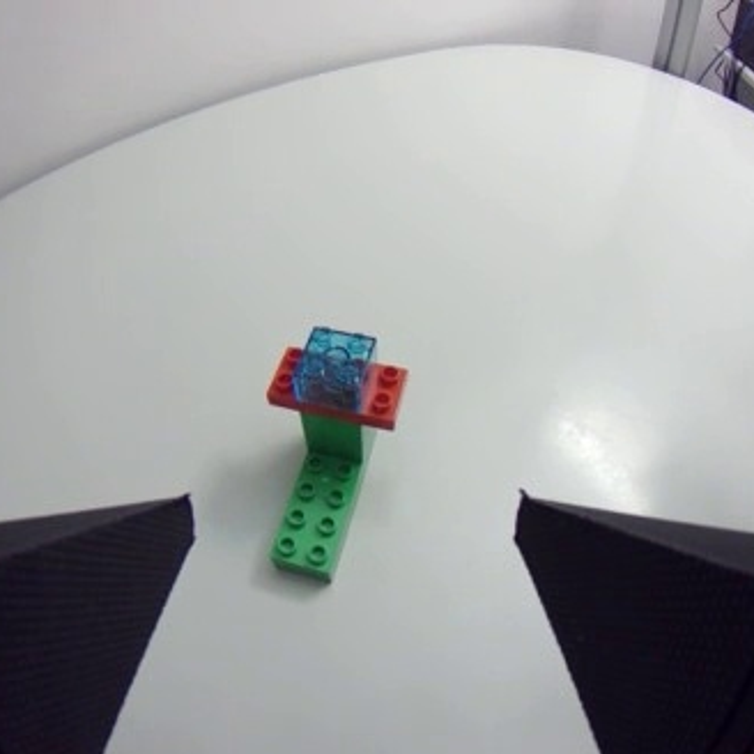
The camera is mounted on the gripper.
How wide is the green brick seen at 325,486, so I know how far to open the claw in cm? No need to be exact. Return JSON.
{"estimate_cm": 3}

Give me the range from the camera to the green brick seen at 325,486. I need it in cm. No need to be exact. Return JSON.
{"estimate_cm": 27}

